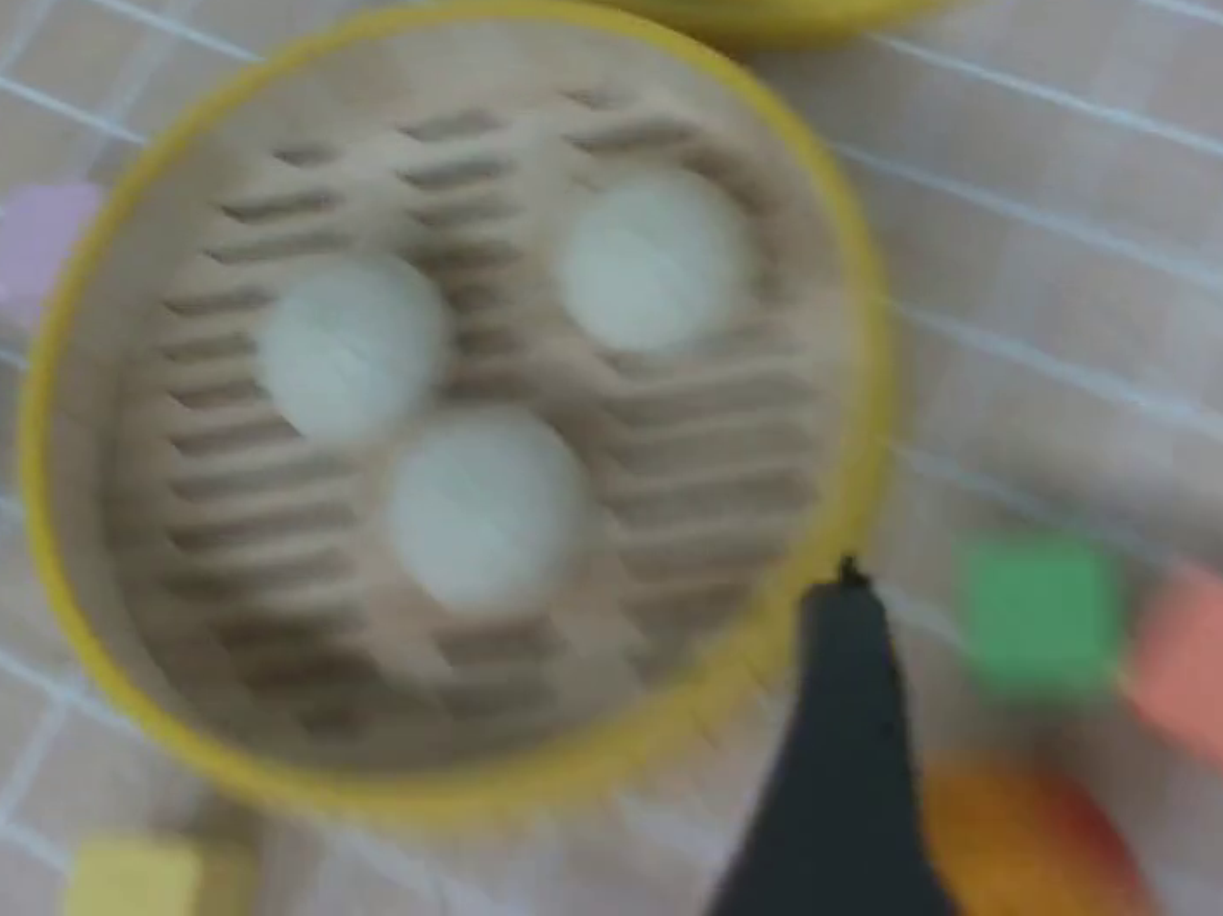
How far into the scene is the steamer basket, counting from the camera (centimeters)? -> 41 centimeters
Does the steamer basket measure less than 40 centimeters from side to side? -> yes
